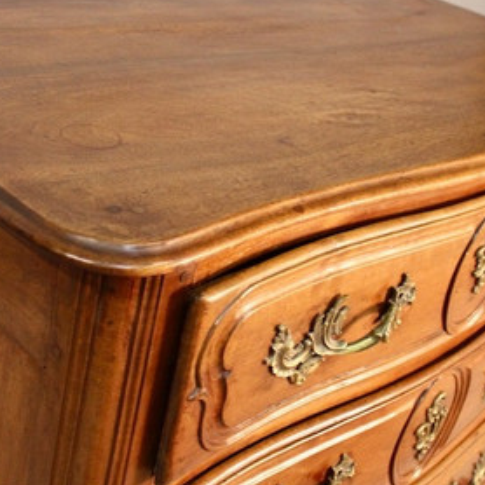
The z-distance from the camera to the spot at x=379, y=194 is 199 cm.
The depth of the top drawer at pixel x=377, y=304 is 211 cm.
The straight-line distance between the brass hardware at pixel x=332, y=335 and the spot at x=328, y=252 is 13 cm.
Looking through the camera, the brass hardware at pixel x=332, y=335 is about 205 cm away.
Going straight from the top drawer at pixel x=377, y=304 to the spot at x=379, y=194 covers 18 cm.
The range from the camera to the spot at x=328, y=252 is 197 cm.
